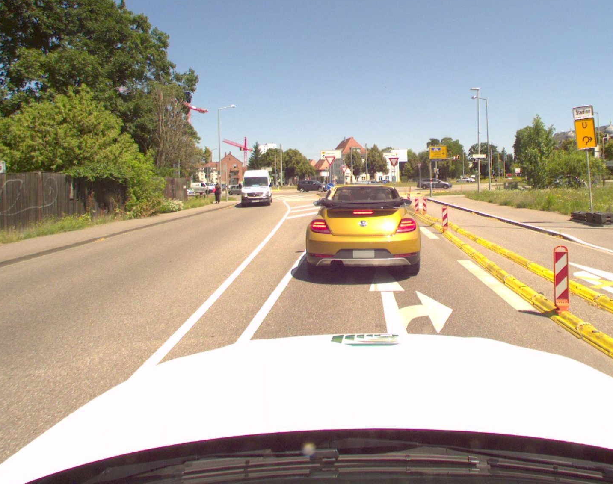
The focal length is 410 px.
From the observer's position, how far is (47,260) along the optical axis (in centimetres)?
1047

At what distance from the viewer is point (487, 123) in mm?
39695

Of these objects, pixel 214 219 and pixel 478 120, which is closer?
pixel 214 219

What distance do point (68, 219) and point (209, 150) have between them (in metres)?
32.9

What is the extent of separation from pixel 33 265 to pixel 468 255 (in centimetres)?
930

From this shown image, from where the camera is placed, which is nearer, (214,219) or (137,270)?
(137,270)

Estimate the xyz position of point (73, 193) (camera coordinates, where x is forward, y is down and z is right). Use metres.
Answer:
(16.78, -1.93, -8.60)

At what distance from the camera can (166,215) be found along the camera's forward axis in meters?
21.9

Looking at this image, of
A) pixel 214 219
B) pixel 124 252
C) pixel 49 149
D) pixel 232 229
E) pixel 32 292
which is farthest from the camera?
pixel 49 149

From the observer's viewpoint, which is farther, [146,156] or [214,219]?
[146,156]

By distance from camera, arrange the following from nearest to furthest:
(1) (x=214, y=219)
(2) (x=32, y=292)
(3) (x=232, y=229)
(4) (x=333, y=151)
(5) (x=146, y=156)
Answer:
(2) (x=32, y=292), (3) (x=232, y=229), (1) (x=214, y=219), (5) (x=146, y=156), (4) (x=333, y=151)

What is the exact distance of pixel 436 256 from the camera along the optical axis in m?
7.97

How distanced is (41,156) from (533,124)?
3303 cm

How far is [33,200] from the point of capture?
1471 centimetres

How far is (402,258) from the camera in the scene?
5.99 m

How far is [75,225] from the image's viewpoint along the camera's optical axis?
16.0m

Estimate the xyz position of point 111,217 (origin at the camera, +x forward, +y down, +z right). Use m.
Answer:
(19.74, -1.19, -8.49)

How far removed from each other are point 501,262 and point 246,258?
16.2 ft

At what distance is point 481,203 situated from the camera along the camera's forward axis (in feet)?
72.2

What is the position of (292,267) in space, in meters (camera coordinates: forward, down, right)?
(7.54, 0.40, -0.19)

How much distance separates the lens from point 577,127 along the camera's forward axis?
11.1m

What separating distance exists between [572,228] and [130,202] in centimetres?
1868

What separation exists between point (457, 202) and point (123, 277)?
2060 centimetres
